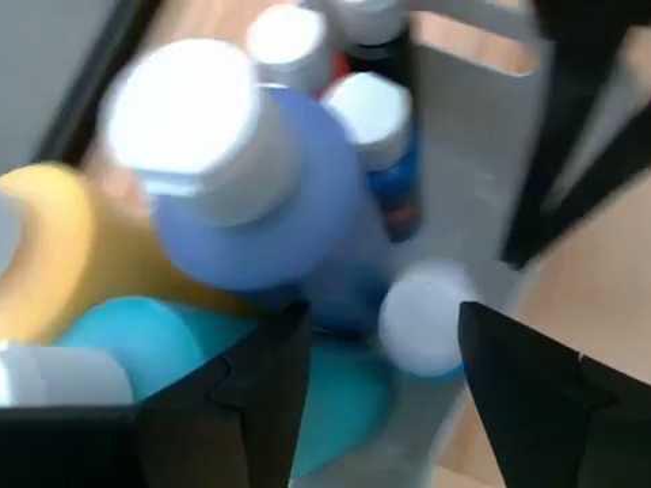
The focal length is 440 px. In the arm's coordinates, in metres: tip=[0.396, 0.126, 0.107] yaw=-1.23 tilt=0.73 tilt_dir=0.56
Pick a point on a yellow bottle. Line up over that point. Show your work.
Yellow bottle: at (40, 271)
Going straight down, the gripper lands at: (394, 333)
Offset right in the picture ≈ -0.067 m
Offset up in the picture ≈ 0.007 m
Picture right, in the arm's axes = (cos(yaw), sin(yaw)) = (cos(-1.23), sin(-1.23)) = (0.334, -0.942)
Picture up, in the arm's axes = (-sin(yaw), cos(yaw)) = (0.942, 0.334)
Move = offset right × picture right + offset up × picture up = -0.067 × (0.334, -0.942) + 0.007 × (0.942, 0.334) = (-0.016, 0.065) m
New position = tip + move = (0.396, 0.126) + (-0.016, 0.065) = (0.380, 0.191) m
Length of the move = √((-0.016)² + 0.065²) = 0.067 m
Lined up before the move (within 0.02 m)? 0.067 ≥ 0.02, so no
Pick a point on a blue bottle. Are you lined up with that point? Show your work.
Blue bottle: at (290, 204)
Going straight down, the gripper lands at: (394, 333)
Offset right in the picture ≈ -0.014 m
Offset up in the picture ≈ 0.018 m
Picture right, in the arm's axes = (cos(yaw), sin(yaw)) = (cos(-1.23), sin(-1.23)) = (0.334, -0.942)
Picture up, in the arm's axes = (-sin(yaw), cos(yaw)) = (0.942, 0.334)
Move = offset right × picture right + offset up × picture up = -0.014 × (0.334, -0.942) + 0.018 × (0.942, 0.334) = (0.012, 0.019) m
New position = tip + move = (0.396, 0.126) + (0.012, 0.019) = (0.408, 0.145) m
Length of the move = √(0.012² + 0.019²) = 0.022 m
Lined up (within 0.02 m)? 0.022 ≥ 0.02, so no
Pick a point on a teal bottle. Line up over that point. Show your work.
Teal bottle: at (143, 344)
Going straight down, the gripper lands at: (394, 333)
Offset right in the picture ≈ -0.043 m
Offset up in the picture ≈ -0.008 m
Picture right, in the arm's axes = (cos(yaw), sin(yaw)) = (cos(-1.23), sin(-1.23)) = (0.334, -0.942)
Picture up, in the arm's axes = (-sin(yaw), cos(yaw)) = (0.942, 0.334)
Move = offset right × picture right + offset up × picture up = -0.043 × (0.334, -0.942) + (-0.008) × (0.942, 0.334) = (-0.022, 0.038) m
New position = tip + move = (0.396, 0.126) + (-0.022, 0.038) = (0.374, 0.164) m
Length of the move = √((-0.022)² + 0.038²) = 0.044 m
Lined up before the move (within 0.02 m)? 0.044 ≥ 0.02, so no
